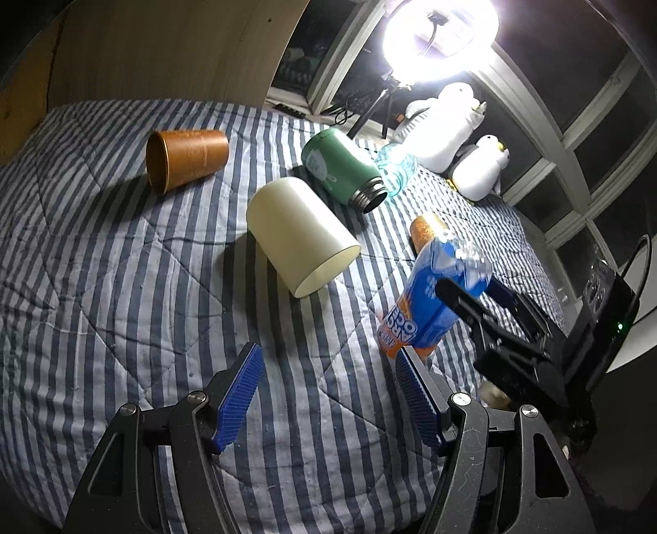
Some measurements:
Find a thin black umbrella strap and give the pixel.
not found
At which pixel can you see the white cup, and how far away, in centimeters?
x=300, y=234, 20cm
